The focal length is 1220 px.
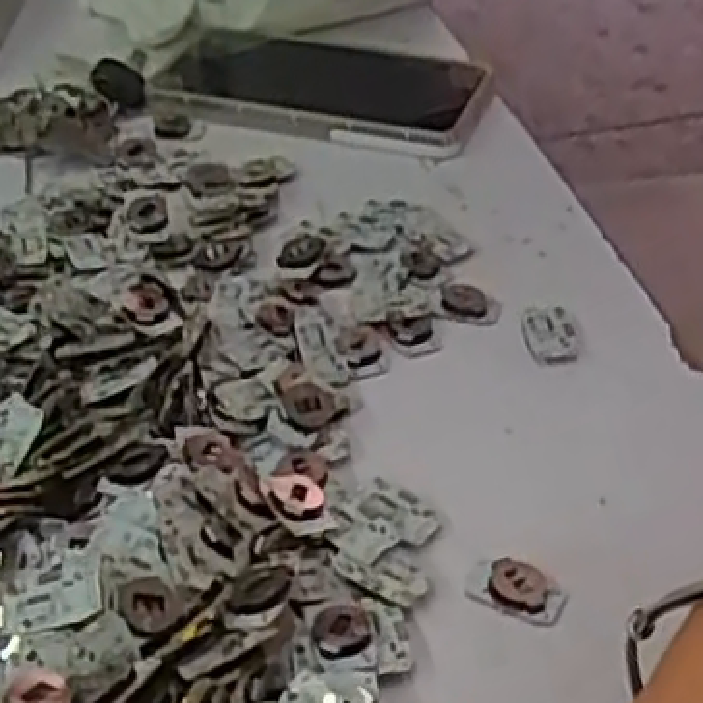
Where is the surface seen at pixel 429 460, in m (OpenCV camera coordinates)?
(0.027, 0.038, 0.425)

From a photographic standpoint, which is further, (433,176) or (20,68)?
(20,68)

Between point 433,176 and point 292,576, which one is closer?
point 292,576

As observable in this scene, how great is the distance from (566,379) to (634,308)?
4.9 cm

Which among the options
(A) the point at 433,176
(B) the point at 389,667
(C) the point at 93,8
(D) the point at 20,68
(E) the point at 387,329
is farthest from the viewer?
(C) the point at 93,8

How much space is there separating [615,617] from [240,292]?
0.197m

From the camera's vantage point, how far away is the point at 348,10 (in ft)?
2.215

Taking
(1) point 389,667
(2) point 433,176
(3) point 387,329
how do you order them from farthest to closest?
(2) point 433,176 > (3) point 387,329 > (1) point 389,667

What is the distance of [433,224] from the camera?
0.530 metres

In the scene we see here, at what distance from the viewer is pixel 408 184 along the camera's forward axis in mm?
556

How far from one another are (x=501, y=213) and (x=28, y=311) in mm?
208

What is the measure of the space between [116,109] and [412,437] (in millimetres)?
277

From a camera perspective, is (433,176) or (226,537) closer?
(226,537)

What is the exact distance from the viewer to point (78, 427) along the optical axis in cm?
41.4

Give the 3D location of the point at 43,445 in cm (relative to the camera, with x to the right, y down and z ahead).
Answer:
(-10.4, 3.2, 40.9)

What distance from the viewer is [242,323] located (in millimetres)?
470

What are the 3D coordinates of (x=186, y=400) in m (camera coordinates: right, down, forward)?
(-0.058, 0.017, 0.427)

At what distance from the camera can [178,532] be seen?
37.4 cm

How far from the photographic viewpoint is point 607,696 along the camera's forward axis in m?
0.356

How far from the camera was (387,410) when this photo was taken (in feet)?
1.472

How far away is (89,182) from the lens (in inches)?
22.23

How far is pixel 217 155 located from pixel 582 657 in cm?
31.0

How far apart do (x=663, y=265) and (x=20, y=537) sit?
1.691 feet
